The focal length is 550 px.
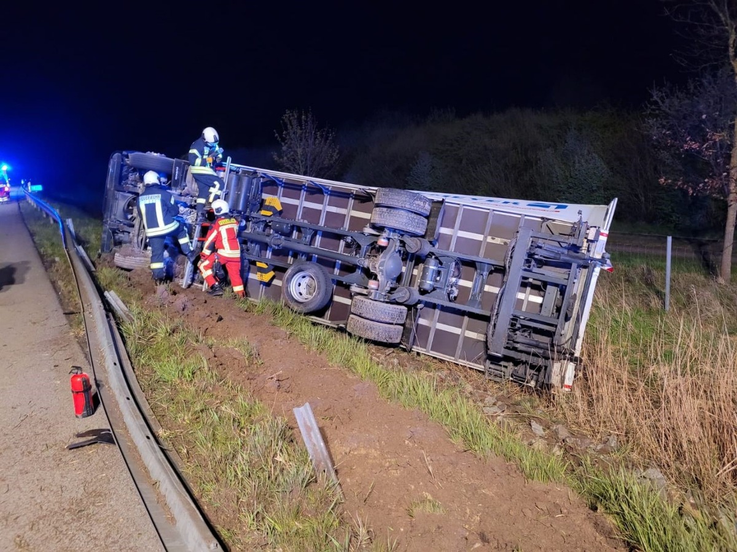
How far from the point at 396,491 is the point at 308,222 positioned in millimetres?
5075

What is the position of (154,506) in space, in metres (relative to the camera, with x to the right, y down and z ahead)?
(-1.28, 1.38, 3.30)

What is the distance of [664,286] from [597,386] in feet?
16.8

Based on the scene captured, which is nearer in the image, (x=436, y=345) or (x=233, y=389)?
(x=233, y=389)

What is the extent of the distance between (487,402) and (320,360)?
2.07 m

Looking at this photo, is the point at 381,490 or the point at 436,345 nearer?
the point at 381,490

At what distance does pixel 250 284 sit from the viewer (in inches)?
340

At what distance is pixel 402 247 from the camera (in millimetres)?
6980

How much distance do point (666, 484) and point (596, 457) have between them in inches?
28.6

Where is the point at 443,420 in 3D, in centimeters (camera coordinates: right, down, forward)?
(65, 125, 479)

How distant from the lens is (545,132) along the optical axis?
24375 millimetres

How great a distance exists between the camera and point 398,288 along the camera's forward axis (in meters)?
6.97

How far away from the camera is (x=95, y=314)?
618cm

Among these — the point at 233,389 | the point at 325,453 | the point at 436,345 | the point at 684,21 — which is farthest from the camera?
the point at 684,21

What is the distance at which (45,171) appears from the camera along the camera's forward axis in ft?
208

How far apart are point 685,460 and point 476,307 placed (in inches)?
110

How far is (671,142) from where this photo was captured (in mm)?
11031

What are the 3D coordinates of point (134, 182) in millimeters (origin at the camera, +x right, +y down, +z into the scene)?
(-4198, -1678, 9922)

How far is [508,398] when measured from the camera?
21.8 feet

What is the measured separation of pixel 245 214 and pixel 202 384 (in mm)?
3820

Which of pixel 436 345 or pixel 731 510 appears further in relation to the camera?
pixel 436 345

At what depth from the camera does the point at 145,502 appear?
10.9 ft

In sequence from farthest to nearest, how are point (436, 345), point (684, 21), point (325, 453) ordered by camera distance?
point (684, 21), point (436, 345), point (325, 453)
